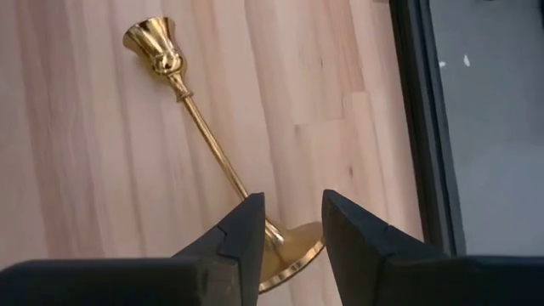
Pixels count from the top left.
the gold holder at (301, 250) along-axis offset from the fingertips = 0.8 inches.
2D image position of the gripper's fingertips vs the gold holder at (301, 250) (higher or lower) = Higher.
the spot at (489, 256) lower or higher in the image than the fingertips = Lower.
